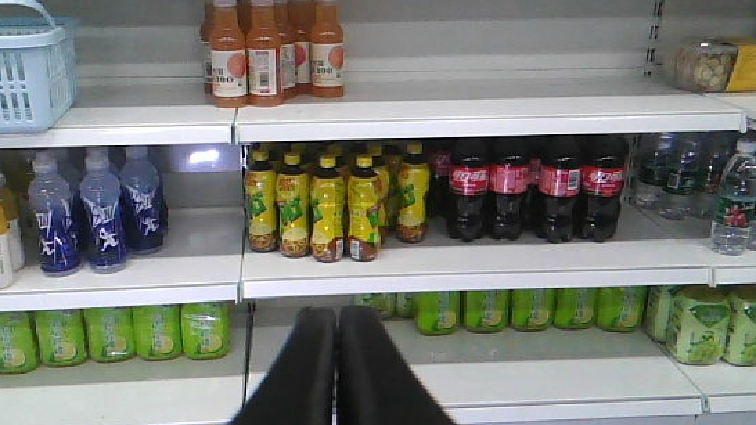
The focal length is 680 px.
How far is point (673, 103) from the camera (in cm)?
126.5
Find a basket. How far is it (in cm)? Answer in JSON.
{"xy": [2, 69], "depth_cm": 93.2}
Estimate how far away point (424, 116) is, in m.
1.19
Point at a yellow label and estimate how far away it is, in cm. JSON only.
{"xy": [753, 54], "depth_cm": 130.8}
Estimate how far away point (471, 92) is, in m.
1.37
